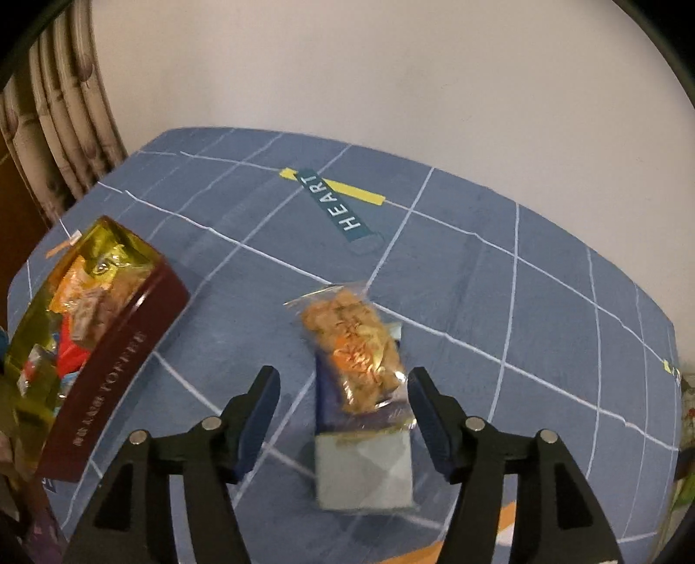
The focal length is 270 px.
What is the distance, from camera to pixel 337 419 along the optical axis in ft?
0.453

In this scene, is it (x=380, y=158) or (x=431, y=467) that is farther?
(x=380, y=158)

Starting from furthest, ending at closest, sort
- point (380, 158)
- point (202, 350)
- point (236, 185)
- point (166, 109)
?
point (166, 109) → point (380, 158) → point (236, 185) → point (202, 350)

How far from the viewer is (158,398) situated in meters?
0.153

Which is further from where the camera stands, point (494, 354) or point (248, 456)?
point (494, 354)

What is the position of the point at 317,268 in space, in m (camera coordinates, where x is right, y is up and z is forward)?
(-0.021, 0.026, 0.218)

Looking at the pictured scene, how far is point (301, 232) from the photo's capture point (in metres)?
0.243

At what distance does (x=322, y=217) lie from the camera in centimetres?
25.5

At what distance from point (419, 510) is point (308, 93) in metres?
0.482

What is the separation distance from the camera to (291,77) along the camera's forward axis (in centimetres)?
29.1

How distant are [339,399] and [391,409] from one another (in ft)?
0.095

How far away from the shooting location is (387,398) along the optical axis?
0.437ft

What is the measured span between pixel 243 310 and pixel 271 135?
340 millimetres

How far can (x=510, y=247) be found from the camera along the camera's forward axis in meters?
0.240

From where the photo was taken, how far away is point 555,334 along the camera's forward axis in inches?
7.25

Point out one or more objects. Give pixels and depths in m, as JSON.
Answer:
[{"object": "checked tablecloth", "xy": [478, 278], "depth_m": 0.216}, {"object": "snack packet", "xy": [363, 382], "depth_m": 0.134}]

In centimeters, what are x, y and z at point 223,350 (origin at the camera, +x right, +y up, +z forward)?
(-8.6, -3.6, 17.8)

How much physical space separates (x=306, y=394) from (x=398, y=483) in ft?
0.263
